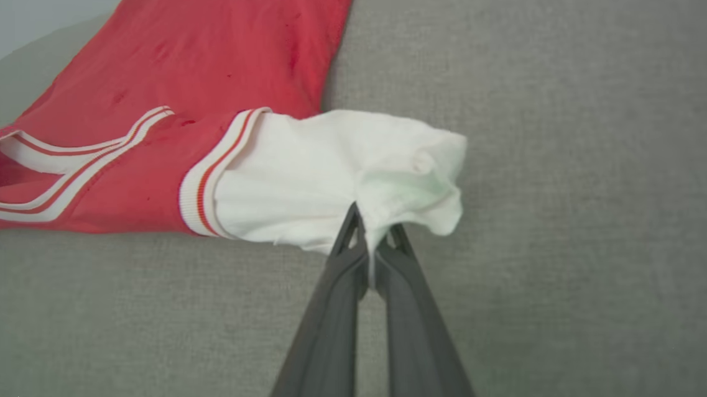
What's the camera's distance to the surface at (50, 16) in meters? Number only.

0.59

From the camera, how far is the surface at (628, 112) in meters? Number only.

0.15

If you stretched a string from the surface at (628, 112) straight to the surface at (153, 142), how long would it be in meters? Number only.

0.29

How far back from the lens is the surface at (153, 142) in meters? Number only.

0.21

